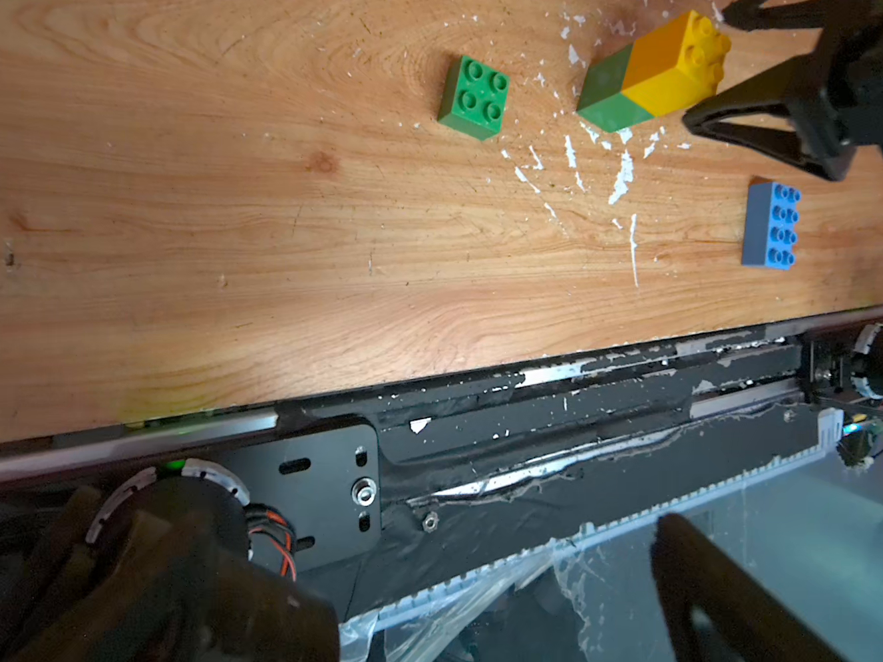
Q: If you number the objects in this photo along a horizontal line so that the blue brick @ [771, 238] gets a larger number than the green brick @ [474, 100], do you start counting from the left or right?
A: left
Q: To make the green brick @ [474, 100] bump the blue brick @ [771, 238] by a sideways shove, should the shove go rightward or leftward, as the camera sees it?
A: rightward
